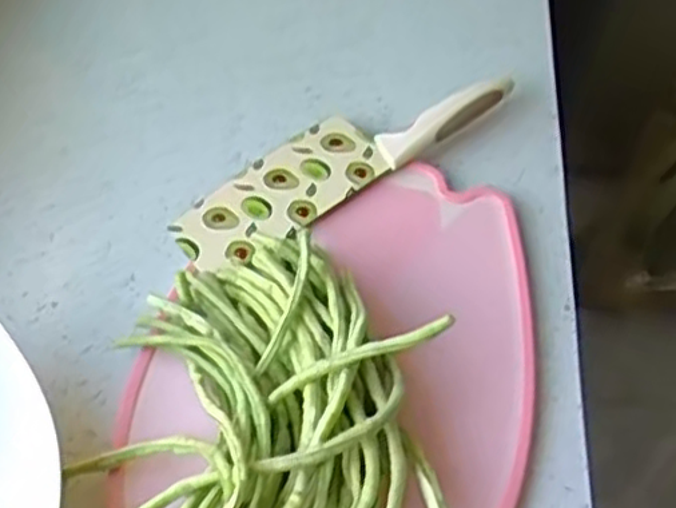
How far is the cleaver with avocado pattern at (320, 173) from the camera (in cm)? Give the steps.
Endpoints: (198, 268), (506, 79)
Actual size: about 27.4 cm
Size in the image = sqrt((506 - 198)^2 + (268 - 79)^2) = 361 px
Focal length: about 850 px
Depth = focal length * actual size / size in the image = 850 * 27.4 / 361 = 64.5 cm
